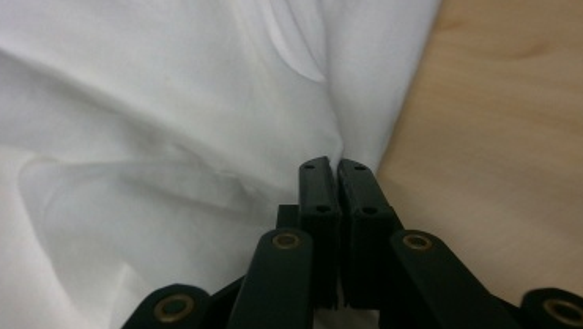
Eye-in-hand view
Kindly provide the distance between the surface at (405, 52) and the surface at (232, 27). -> 7 cm.
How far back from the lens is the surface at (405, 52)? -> 13 cm.
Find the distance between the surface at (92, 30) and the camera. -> 16 cm.
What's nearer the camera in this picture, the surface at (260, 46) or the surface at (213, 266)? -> The surface at (213, 266).
